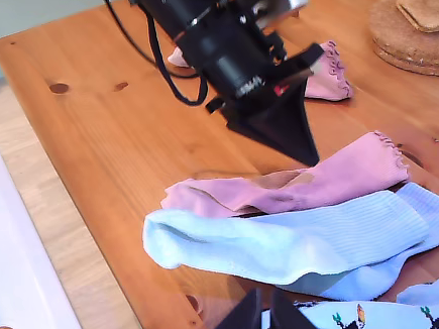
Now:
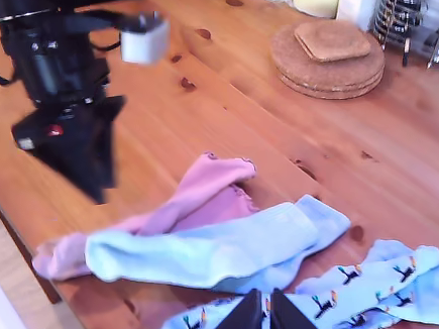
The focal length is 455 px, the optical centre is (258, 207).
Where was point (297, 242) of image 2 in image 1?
[398, 238]
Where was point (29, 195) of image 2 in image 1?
[97, 175]
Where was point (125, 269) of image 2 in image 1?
[186, 256]
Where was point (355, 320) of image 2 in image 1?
out of view
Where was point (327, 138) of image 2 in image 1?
[436, 119]
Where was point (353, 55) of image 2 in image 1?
out of view
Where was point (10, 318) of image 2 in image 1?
[61, 306]
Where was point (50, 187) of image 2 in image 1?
[119, 168]
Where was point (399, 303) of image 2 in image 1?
out of view
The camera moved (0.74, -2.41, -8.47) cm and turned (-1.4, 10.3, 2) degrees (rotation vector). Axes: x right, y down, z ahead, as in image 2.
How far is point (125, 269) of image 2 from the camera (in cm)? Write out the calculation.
Same point in image 1: (186, 256)
Lens distortion: small
Without the rotation = (186, 256) rotated by (1.4, -10.3, -2) degrees = (101, 251)
Parallax in x = 101 - 125 = -24 px
Pixels from centre = 101 - 258 = -157 px
Depth = (focal length × move right - pixels from centre × move ahead) / parallax = (455 × 0.74 - (-157) × (-8.47)) / (-24) = (336.7 - 1329.79) / (-24) = -993.09 / (-24) = 41.4 cm
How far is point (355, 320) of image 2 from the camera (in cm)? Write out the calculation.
Same point in image 1: out of view, so can't triangulate
Depth ≈ 44.3 cm
